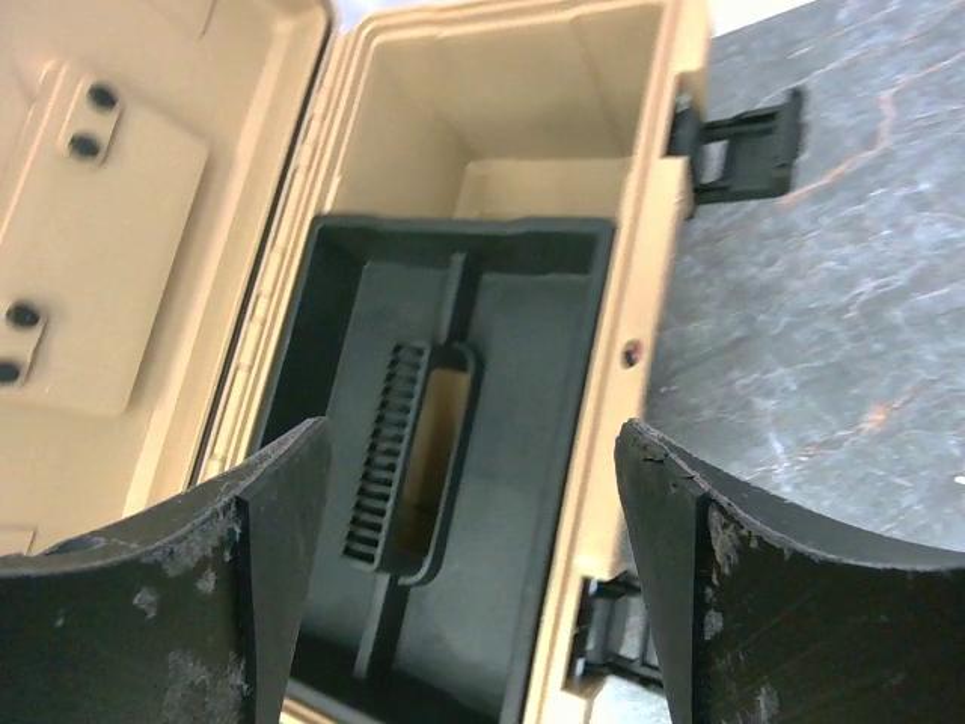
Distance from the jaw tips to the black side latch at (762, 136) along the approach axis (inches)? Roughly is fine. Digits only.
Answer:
8
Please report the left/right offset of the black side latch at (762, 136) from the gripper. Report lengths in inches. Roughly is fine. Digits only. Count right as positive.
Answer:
+6
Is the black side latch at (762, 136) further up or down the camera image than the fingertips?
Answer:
up
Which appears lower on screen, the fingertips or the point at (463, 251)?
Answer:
the fingertips
